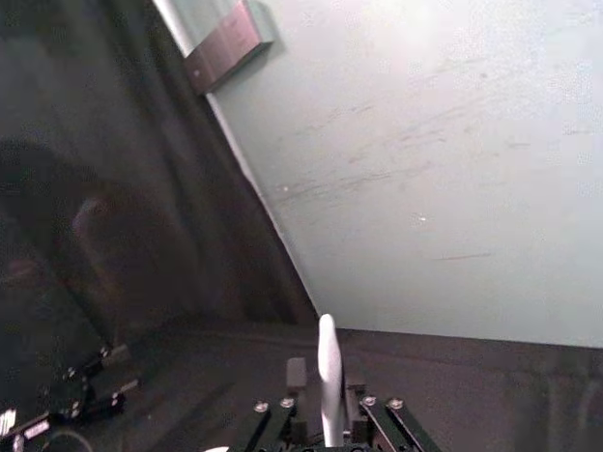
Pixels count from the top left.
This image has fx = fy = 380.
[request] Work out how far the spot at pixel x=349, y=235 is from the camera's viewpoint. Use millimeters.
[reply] 886
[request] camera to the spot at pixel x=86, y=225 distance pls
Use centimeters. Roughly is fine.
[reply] 87
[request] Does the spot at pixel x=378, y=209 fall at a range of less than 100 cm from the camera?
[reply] Yes
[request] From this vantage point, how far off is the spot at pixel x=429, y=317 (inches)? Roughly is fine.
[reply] 33
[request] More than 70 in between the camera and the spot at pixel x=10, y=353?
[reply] No
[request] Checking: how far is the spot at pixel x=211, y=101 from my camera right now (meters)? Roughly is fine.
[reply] 0.96
